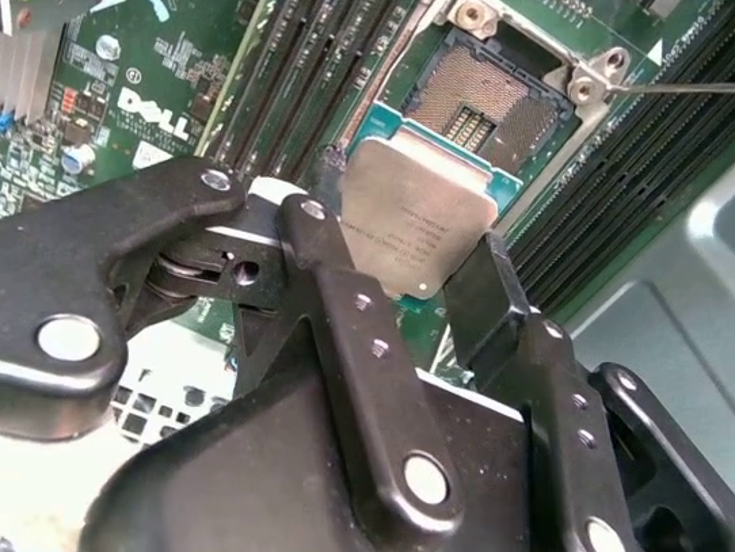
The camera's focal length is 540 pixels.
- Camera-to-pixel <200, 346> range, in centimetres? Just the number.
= 27.9
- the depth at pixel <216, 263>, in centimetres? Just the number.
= 10.2
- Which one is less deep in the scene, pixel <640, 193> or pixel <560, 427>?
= pixel <560, 427>
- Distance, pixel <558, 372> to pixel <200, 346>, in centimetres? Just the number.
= 21.6
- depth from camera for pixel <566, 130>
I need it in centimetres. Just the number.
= 19.0
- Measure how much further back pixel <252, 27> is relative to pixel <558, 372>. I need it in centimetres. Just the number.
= 3.9
